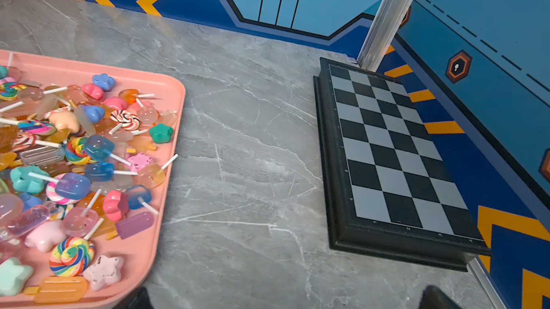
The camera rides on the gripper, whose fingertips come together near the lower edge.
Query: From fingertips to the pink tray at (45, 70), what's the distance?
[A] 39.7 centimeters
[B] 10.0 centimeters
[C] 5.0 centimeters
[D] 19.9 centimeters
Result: A
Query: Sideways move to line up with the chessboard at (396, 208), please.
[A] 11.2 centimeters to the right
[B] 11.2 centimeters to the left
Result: A
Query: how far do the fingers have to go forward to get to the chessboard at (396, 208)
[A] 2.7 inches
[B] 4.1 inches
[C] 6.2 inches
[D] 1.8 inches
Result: C
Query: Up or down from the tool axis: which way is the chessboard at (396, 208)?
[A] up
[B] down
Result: B
